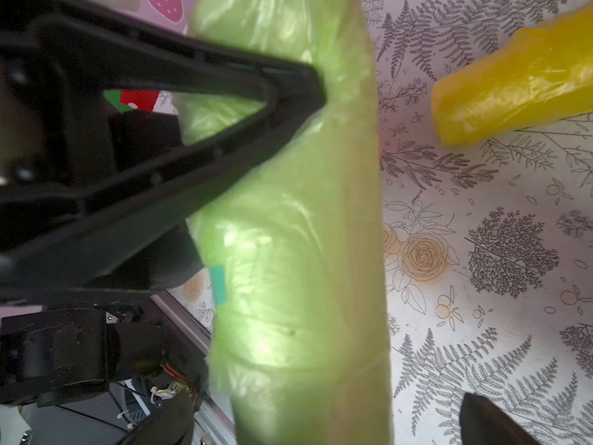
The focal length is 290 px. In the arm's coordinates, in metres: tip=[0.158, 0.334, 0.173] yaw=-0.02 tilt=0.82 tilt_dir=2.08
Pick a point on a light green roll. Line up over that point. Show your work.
Light green roll: pixel (290, 236)
Where the gripper would land: (420, 360)
Offset right in the image ≈ 0.004 m
Offset up in the image ≈ 0.049 m
Image right, in the arm's axes = (cos(yaw), sin(yaw)) = (cos(-0.02), sin(-0.02)) = (1.000, -0.020)
Image up, in the arm's axes = (-sin(yaw), cos(yaw)) = (0.020, 1.000)
Move = offset right × image right + offset up × image up = 0.004 × (1.000, -0.020) + 0.049 × (0.020, 1.000) = (0.005, 0.049) m
Goal = tip + move = (0.158, 0.334) + (0.005, 0.049) = (0.163, 0.383) m
Length of the move = √(0.005² + 0.049²) = 0.049 m
Lined up before moving (within 0.02 m)? 0.049 ≥ 0.02, so no
